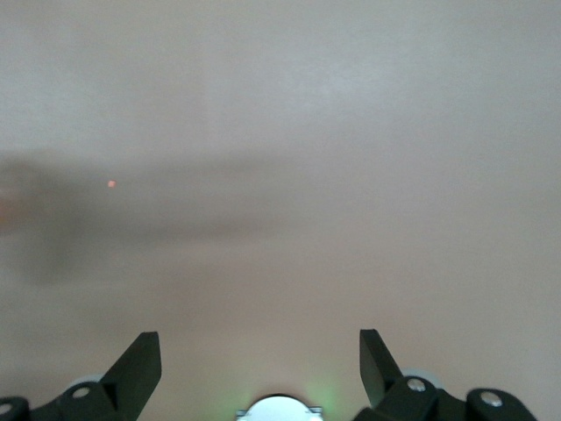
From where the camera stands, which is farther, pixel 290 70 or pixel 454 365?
pixel 454 365

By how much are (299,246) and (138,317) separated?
1.155ft

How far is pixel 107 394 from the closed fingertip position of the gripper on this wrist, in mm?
72

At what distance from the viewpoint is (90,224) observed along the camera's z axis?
2.030 feet

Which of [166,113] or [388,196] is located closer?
[166,113]

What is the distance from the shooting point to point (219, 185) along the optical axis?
599mm

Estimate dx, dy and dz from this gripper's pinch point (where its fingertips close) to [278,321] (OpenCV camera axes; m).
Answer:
(0.002, 0.158, 0.511)

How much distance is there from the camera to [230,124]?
570mm

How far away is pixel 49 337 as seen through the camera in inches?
26.98

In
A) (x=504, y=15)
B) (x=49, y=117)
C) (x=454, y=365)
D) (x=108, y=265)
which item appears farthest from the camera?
(x=454, y=365)

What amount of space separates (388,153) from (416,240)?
173 mm

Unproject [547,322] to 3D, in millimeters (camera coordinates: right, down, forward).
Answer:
(532, 222, 675)

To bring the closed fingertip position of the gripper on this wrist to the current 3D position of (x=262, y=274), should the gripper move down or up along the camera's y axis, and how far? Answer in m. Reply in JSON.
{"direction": "down", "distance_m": 0.058}

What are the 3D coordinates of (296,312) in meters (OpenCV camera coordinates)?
(0.028, 0.199, 0.670)

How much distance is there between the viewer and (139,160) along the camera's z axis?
586 millimetres

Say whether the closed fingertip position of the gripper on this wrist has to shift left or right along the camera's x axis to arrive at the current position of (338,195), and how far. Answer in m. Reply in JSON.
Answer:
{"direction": "right", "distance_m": 0.110}

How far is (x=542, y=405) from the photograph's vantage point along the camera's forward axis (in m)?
0.733

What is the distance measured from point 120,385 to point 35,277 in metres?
0.682

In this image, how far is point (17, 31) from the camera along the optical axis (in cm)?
53.0

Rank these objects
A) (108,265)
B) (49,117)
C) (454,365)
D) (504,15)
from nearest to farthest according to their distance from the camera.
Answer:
(504,15) → (49,117) → (108,265) → (454,365)

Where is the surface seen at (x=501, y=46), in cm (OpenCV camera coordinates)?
(35.0, -26.5, 53.6)

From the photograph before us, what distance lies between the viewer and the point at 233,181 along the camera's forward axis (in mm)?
597

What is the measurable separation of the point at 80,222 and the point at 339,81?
20.60 inches

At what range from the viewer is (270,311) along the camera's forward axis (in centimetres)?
66.9

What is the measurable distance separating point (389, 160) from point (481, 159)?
0.528 ft

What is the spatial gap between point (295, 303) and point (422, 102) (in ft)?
1.411

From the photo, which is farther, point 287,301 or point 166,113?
point 287,301
